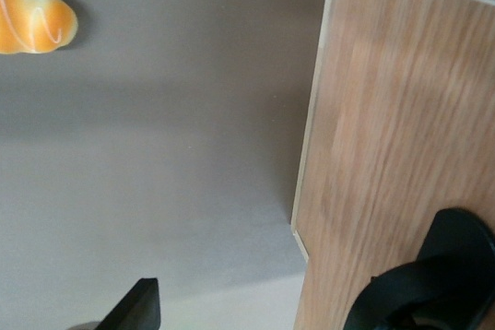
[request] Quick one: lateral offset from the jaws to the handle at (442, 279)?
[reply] Right 67mm.
